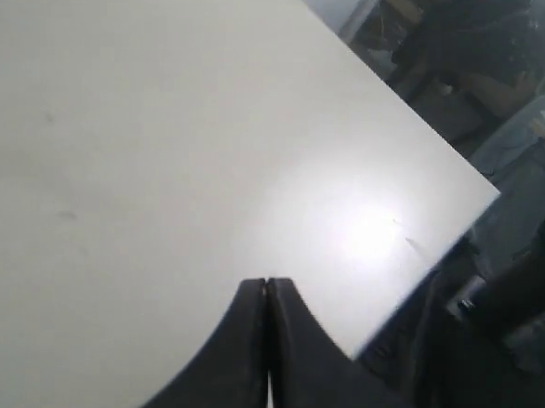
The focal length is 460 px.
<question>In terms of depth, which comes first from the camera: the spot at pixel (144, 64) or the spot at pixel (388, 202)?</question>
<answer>The spot at pixel (144, 64).</answer>
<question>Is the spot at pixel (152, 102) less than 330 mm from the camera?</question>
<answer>No.</answer>
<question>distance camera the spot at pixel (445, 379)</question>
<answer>Around 469 mm.</answer>
